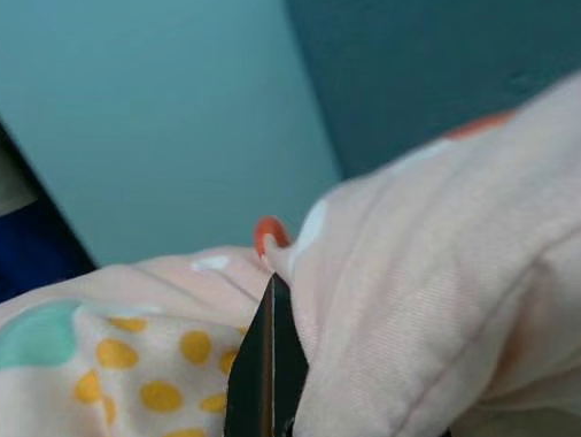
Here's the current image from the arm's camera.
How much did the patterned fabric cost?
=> The photo can't tell us what the fabric cost.
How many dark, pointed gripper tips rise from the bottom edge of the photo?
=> One
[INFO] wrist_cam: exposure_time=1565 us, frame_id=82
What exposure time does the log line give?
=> 1565 us
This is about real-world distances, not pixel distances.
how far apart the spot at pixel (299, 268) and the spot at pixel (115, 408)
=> 4.2 centimeters.
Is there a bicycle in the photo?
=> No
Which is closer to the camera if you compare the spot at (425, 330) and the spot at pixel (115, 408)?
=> The spot at (425, 330).
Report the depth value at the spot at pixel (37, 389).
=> 9.2 centimeters.
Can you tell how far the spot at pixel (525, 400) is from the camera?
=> 7.4 centimeters.
